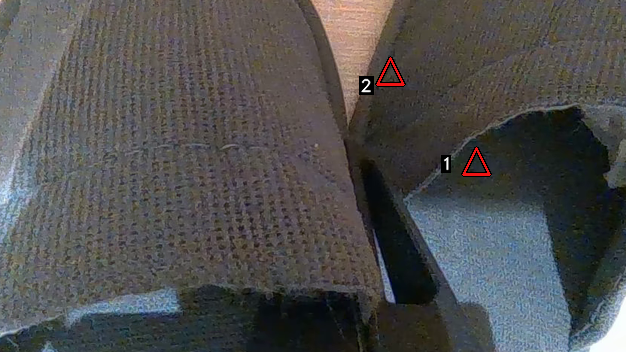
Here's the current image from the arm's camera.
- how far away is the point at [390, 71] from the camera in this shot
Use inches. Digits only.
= 7.0
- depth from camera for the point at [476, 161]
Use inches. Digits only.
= 6.7
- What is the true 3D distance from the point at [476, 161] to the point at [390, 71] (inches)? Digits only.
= 1.7
